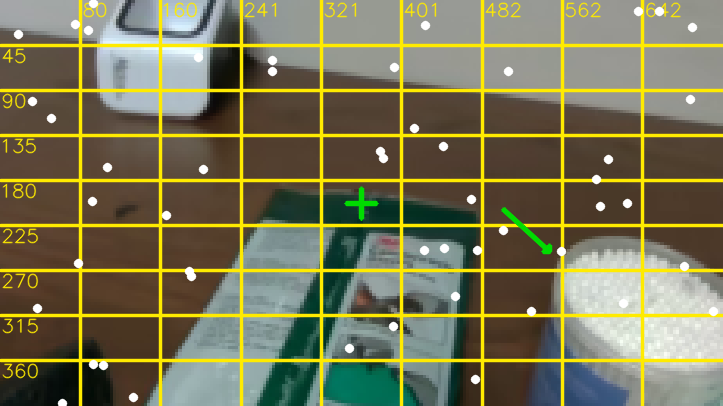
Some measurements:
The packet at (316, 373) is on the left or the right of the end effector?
left
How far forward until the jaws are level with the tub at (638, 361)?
around 4.2 in
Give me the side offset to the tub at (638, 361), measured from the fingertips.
3.3 in to the right
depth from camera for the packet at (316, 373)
around 11.0 in
